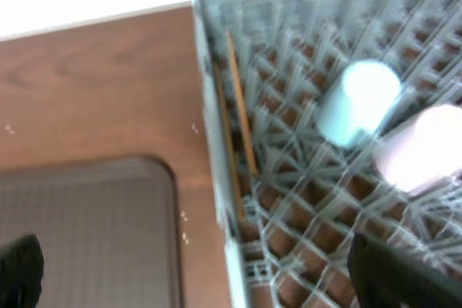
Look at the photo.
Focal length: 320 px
Suppose the white cup @ column 430, row 146 stays put and the light-blue cup @ column 358, row 102 is blown away from it. Would the light-blue cup @ column 358, row 102 drift to the right in the photo?
No.
Suppose the white cup @ column 430, row 146 gets flicked horizontally so it leaves the picture as soon as possible. Does it go left or right?
Right.
Would shoving the light-blue cup @ column 358, row 102 leftward bring it closer to the middle of the picture?
Yes.
